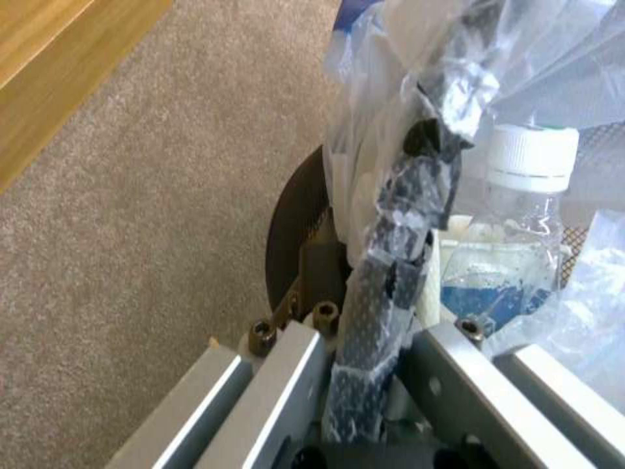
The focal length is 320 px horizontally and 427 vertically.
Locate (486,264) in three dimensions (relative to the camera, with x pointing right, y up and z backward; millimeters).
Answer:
(109, -12, -196)

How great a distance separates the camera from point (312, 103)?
500 millimetres

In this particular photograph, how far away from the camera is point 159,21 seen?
425 mm

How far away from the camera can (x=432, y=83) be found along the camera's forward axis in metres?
0.090

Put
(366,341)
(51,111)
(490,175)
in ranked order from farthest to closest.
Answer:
(51,111) → (490,175) → (366,341)

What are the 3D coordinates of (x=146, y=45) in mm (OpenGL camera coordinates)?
(-215, 188, -410)

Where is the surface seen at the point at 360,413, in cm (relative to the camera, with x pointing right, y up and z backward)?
(1.4, -3.9, -9.3)

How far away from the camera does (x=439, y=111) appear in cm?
8.8

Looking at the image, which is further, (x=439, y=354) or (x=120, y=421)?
(x=120, y=421)

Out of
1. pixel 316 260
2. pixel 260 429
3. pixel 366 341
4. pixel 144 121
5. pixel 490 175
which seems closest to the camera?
pixel 260 429

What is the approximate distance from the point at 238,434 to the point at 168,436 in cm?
1.6

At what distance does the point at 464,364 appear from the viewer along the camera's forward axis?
0.272 ft

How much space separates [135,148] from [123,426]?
0.765 feet

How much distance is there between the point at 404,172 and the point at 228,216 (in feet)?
1.125

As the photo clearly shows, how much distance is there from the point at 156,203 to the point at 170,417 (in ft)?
1.124

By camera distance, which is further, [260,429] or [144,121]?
[144,121]

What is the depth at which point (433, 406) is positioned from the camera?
0.303ft

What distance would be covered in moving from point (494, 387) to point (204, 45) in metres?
0.477

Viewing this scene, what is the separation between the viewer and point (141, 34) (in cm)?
40.6

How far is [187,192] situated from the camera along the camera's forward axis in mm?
391

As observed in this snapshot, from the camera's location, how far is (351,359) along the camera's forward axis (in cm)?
9.2

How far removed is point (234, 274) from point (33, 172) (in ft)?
0.739
